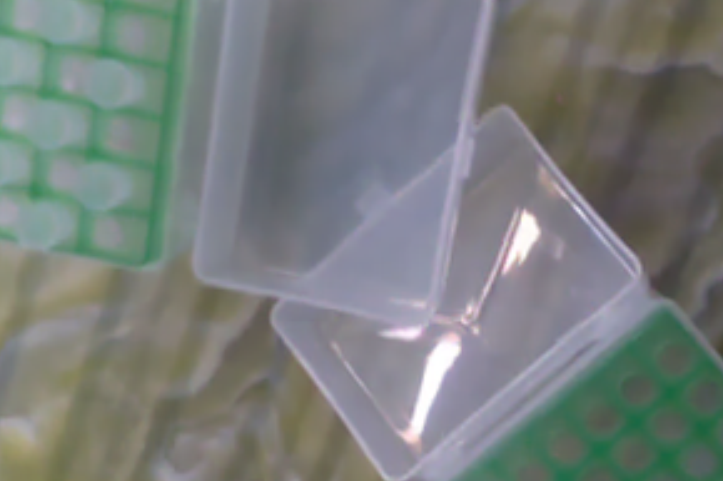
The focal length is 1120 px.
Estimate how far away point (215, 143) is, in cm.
40.1
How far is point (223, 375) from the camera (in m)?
0.544
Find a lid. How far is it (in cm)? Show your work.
Pixel: (360, 13)
Edges: (215, 100), (468, 144)
Size in pixels = sqrt((468 - 215)^2 + (144 - 100)^2) = 257 px
Physical size ≈ 9.3 cm
Depth = focal length * physical size / size in pixels = 1120 * 9.3 / 257 = 40.5 cm
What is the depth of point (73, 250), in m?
0.394
